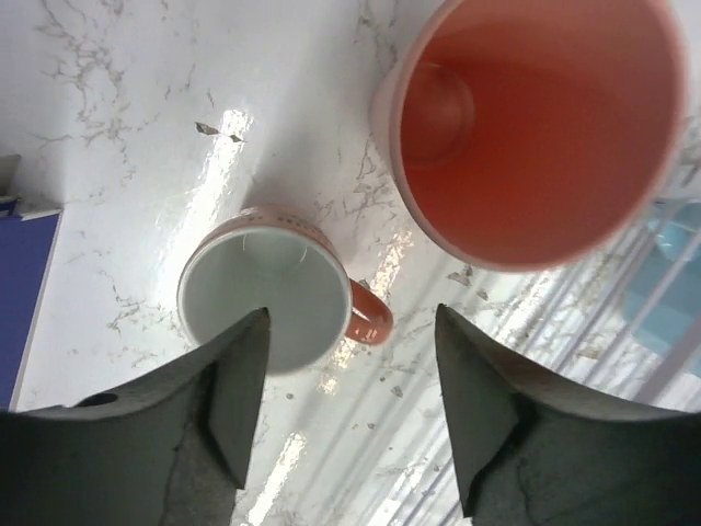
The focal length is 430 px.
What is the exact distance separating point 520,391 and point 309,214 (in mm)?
190

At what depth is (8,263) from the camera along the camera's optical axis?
0.207 metres

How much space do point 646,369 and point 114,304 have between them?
14.76 inches

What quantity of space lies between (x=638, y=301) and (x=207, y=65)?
28.9 centimetres

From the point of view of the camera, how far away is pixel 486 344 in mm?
106

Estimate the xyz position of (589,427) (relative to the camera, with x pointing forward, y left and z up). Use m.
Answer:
(0.051, -0.028, -0.019)

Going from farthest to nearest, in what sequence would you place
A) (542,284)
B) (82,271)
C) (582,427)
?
(542,284)
(82,271)
(582,427)

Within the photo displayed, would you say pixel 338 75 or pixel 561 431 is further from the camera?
pixel 338 75

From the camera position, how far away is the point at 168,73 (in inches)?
8.47

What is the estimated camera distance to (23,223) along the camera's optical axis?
0.675 feet

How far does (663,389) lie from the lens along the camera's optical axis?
0.581 feet

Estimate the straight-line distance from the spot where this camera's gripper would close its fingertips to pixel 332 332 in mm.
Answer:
36

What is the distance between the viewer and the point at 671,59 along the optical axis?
0.388ft

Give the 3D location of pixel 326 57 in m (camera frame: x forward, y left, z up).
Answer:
(0.222, 0.016, 0.108)

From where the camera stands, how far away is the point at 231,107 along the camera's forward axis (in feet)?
0.736

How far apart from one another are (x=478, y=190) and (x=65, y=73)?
0.686ft

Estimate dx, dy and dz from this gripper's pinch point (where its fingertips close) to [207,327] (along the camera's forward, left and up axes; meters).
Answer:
(0.027, 0.060, -0.007)

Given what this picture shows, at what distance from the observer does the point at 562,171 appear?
16.0cm

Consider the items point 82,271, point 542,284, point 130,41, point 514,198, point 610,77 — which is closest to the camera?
point 610,77

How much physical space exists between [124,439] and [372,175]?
8.15 inches

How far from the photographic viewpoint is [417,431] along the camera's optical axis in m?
0.315

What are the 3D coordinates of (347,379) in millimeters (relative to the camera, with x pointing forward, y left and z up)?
(292, 6, -78)

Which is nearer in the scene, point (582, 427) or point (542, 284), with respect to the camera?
point (582, 427)

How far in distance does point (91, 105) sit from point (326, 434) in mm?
249

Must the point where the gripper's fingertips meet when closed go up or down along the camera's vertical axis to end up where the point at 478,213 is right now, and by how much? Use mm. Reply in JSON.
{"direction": "up", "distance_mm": 40}

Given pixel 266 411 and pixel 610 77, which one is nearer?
pixel 610 77

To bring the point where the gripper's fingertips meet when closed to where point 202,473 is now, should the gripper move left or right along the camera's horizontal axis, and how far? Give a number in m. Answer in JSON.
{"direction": "left", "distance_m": 0.029}
